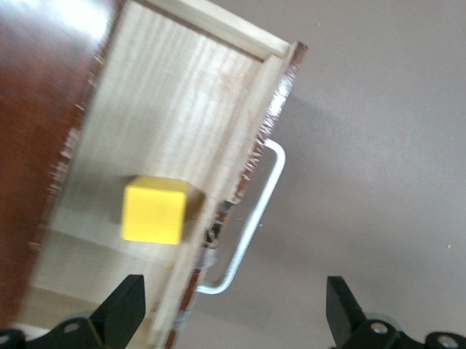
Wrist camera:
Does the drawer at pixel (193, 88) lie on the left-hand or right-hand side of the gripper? left
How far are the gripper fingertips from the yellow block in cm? 13.0
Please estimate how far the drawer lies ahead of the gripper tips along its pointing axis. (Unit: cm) 14.5
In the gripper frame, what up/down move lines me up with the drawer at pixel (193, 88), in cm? 13.4 up
